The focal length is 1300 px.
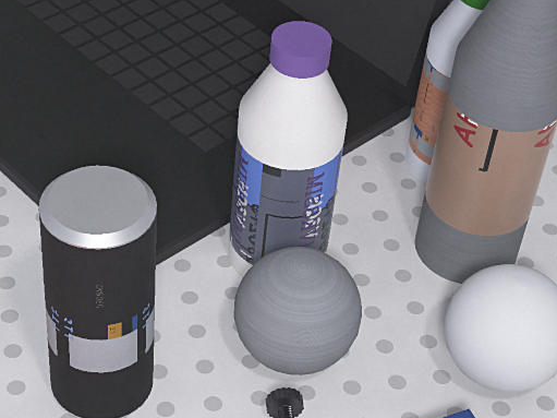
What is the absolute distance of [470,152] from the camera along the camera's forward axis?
0.686m

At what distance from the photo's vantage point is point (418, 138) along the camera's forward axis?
0.795 metres

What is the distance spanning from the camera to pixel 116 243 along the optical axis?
1.864ft

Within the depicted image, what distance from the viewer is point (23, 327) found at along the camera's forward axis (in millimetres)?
698

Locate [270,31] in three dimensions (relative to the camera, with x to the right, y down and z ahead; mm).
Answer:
(-5, -121, 889)

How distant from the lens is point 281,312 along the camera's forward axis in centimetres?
64.7

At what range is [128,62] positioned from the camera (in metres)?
0.852

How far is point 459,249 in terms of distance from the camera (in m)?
0.732

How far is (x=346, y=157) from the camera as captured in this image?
82.0cm

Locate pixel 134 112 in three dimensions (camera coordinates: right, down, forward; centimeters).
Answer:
(-9.0, -6.0, 81.6)
